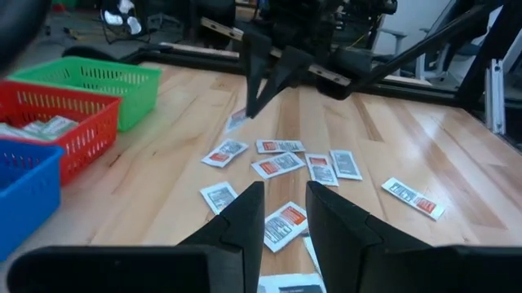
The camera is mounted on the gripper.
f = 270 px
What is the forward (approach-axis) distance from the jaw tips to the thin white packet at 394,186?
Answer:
~7 inches.
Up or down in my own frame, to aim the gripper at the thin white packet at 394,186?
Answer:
Down.
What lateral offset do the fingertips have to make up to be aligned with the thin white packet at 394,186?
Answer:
Right by 6 inches.
